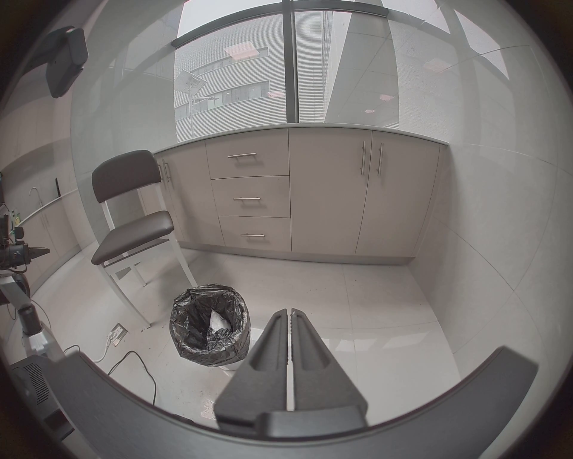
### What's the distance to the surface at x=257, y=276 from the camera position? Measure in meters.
Estimated at 0.906m.

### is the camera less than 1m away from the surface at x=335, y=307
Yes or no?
Yes.

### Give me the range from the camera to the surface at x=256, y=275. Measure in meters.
I'd estimate 0.921m.

